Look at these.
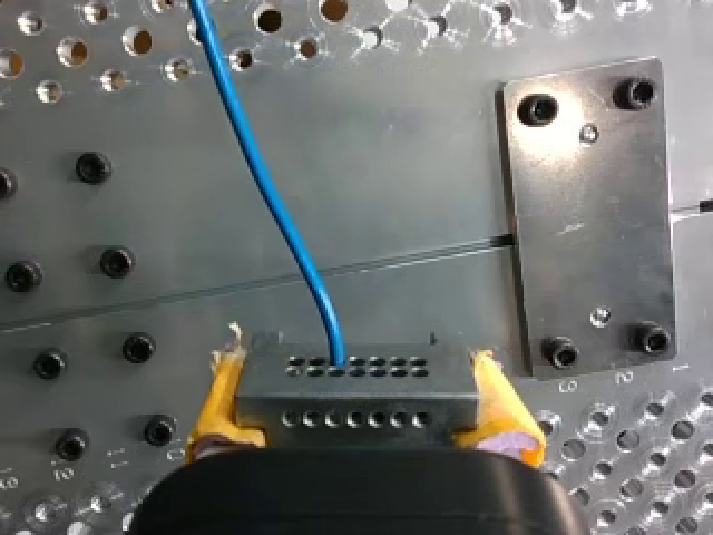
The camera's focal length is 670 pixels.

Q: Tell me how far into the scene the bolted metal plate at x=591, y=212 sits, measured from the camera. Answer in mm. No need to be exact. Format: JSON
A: {"answer_mm": 220}
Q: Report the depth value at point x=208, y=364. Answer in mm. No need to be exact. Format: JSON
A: {"answer_mm": 228}
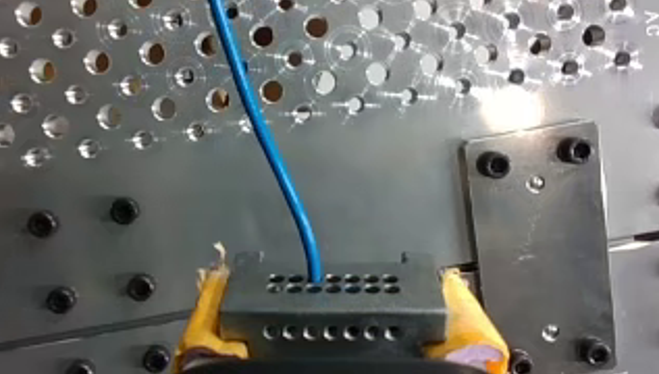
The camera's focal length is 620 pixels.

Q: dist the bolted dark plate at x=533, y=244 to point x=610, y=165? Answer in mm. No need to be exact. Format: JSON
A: {"answer_mm": 42}
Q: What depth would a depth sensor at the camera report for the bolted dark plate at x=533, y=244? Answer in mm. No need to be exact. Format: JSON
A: {"answer_mm": 242}
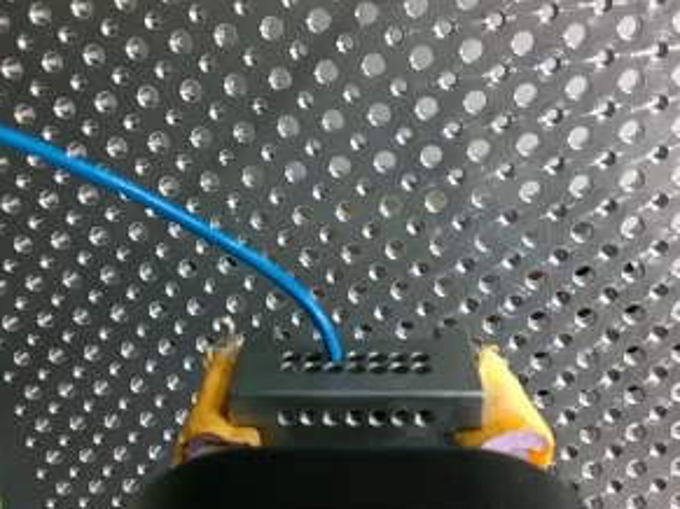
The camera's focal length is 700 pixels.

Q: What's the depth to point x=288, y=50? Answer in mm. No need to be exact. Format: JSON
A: {"answer_mm": 297}
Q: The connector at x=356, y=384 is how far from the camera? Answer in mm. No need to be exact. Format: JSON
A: {"answer_mm": 114}
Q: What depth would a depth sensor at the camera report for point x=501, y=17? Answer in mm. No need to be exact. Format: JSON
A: {"answer_mm": 281}
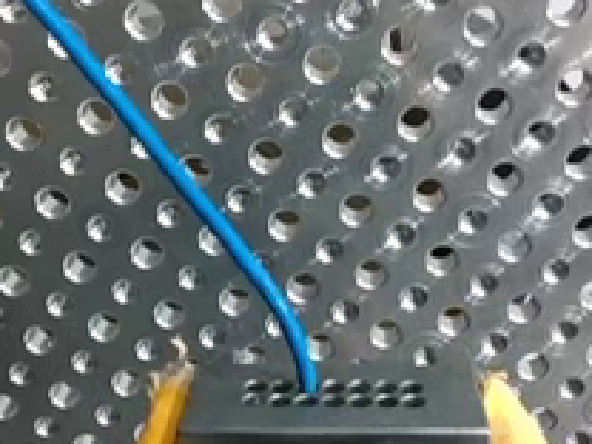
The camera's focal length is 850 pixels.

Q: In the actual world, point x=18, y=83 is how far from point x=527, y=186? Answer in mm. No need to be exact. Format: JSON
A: {"answer_mm": 135}
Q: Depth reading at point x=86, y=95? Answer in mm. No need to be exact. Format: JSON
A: {"answer_mm": 225}
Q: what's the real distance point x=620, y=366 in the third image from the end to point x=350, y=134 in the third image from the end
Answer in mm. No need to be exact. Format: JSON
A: {"answer_mm": 146}
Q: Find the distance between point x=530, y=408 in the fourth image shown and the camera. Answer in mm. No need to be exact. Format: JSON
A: {"answer_mm": 255}
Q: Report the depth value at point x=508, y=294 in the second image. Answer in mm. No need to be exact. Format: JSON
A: {"answer_mm": 245}
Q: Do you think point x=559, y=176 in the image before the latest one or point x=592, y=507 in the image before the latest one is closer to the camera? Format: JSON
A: {"answer": "point x=559, y=176 in the image before the latest one"}
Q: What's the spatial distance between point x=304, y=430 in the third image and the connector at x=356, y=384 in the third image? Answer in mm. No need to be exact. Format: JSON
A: {"answer_mm": 11}
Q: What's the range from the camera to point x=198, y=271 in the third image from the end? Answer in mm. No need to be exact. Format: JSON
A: {"answer_mm": 241}
